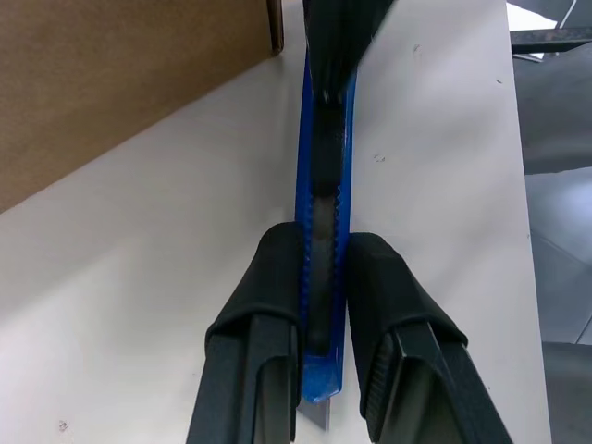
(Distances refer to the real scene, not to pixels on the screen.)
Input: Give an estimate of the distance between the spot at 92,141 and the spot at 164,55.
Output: roughly 1.6 inches
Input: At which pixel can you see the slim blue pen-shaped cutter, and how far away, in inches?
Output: 323,176, 3.9 inches
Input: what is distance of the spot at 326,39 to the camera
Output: roughly 3.2 inches
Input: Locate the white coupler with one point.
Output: not visible
